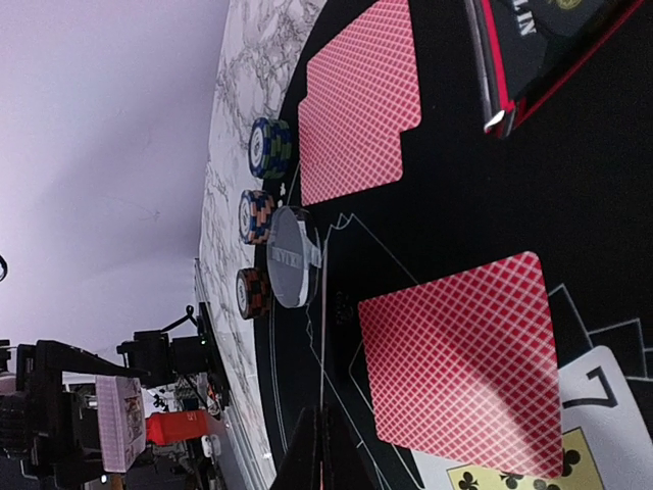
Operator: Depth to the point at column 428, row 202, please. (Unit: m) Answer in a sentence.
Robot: From the lens, the point at column 428, row 202 is about 0.112 meters away.
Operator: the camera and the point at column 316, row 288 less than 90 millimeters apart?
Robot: no
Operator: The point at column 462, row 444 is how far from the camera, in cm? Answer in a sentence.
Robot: Measured from the camera, the point at column 462, row 444 is 9.6 centimeters away.
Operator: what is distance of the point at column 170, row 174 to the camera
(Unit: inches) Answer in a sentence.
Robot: From where the picture was taken, the point at column 170, row 174 is about 22.7 inches away.
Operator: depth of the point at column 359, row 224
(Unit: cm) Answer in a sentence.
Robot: Looking through the camera, the point at column 359, row 224 is about 14.9 centimeters away.
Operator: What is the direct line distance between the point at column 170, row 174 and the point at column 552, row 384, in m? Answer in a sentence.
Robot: The distance of the point at column 170, row 174 from the point at column 552, row 384 is about 0.619 meters.
